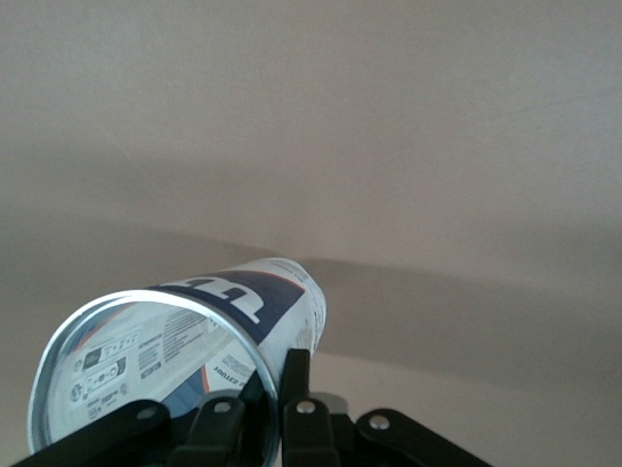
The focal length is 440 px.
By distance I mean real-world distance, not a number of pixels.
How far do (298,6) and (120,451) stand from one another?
0.945ft

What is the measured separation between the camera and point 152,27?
0.316 meters

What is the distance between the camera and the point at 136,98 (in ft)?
1.078

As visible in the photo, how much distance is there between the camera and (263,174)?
0.328 m

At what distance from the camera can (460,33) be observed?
11.39 inches

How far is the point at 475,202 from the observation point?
31.1 centimetres

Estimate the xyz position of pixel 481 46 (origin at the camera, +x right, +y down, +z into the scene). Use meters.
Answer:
(0.113, -0.124, 0.289)

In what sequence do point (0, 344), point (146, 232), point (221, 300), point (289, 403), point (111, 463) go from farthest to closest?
point (0, 344) > point (146, 232) > point (221, 300) > point (289, 403) > point (111, 463)

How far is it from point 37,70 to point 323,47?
0.222 m

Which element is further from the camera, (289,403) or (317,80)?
(317,80)

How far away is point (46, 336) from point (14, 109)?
0.630ft

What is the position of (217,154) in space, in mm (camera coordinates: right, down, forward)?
(-70, -59, 329)

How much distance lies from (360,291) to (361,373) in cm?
6.8

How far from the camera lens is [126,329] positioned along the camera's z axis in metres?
0.191

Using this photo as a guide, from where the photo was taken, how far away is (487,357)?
1.091 ft

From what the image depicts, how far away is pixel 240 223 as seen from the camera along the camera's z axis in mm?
338

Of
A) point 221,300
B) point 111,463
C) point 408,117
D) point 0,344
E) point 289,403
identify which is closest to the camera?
point 111,463

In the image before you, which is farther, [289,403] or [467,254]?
[467,254]

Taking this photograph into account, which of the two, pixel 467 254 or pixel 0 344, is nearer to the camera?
pixel 467 254

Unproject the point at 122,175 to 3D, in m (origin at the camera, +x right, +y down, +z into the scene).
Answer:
(-0.147, -0.045, 0.343)

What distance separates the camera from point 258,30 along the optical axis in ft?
1.005

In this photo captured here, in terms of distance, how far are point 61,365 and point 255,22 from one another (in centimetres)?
25.0

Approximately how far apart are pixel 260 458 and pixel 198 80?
10.64 inches
